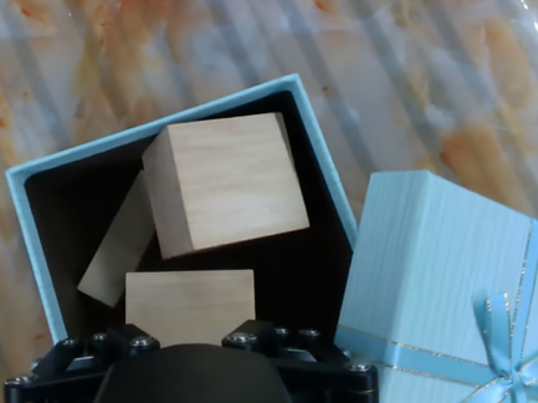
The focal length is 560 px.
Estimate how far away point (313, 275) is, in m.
0.305
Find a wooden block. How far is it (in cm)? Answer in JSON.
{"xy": [221, 178], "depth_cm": 26.1}
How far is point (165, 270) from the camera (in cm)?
31.1
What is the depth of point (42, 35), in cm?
34.5
